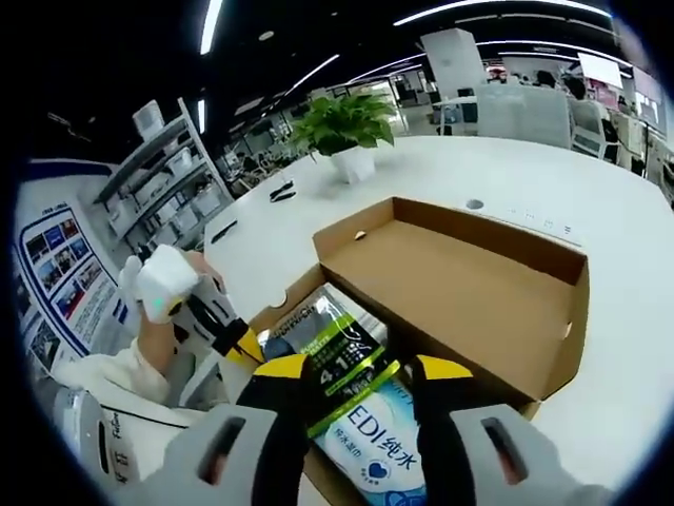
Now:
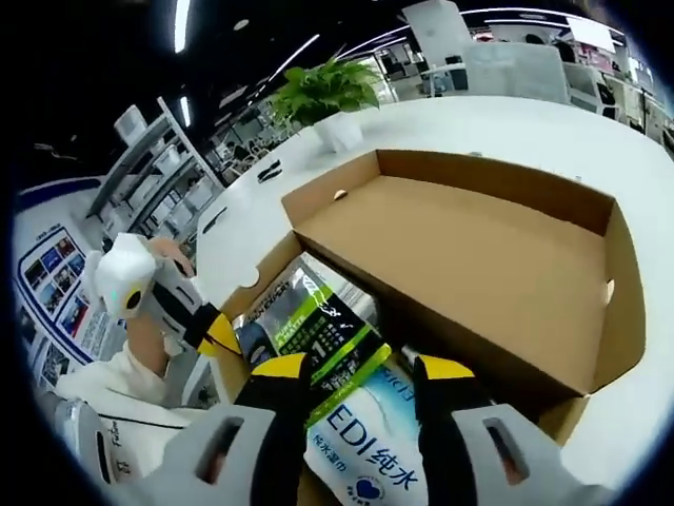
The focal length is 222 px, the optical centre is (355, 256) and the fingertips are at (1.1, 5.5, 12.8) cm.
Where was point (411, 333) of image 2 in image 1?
[415, 352]
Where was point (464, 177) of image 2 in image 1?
[464, 231]
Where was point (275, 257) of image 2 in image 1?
[302, 284]
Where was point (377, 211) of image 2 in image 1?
[392, 255]
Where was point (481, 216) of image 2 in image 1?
[475, 267]
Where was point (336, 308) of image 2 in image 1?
[357, 332]
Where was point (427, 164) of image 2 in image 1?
[434, 217]
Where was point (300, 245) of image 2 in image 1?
[324, 276]
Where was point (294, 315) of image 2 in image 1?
[319, 335]
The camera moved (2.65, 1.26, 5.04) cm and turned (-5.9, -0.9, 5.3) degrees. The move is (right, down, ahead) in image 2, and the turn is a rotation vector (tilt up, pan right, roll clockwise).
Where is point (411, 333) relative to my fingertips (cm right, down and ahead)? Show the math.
In image 1: (415, 352)
Lens distortion: too large to triangulate
Estimated depth ≈ 17.7 cm
Right of the camera ≈ 4.8 cm
Down from the camera ≈ 6.5 cm
Offset = (right, down, depth) - fingertips = (4.8, 6.5, 17.7) - (1.1, 5.5, 12.8) = (3.7, 1.0, 4.9) cm
Between the fingers? no
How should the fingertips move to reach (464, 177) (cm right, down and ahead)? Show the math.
In image 1: (464, 231)
Lens distortion: too large to triangulate
Estimated depth ≈ 20.7 cm
Right of the camera ≈ 11.8 cm
Down from the camera ≈ -8.5 cm
Offset = (right, down, depth) - fingertips = (11.8, -8.5, 20.7) - (1.1, 5.5, 12.8) = (10.7, -14.0, 7.9) cm
Between the fingers? no
